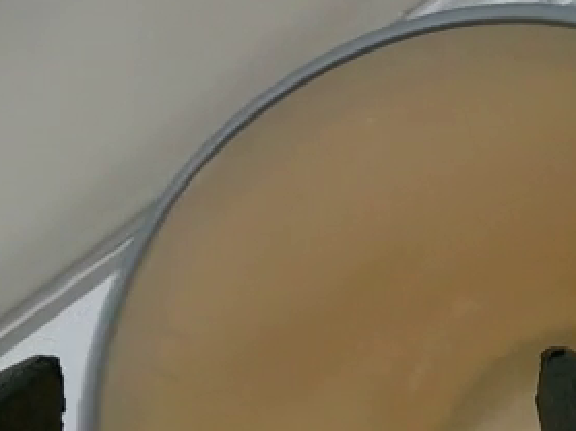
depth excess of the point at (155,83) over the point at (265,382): 28 cm
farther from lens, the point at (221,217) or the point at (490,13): The point at (221,217)
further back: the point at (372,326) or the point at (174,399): The point at (372,326)
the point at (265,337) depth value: 35 cm
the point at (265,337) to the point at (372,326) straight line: 7 cm
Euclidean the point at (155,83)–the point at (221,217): 34 cm
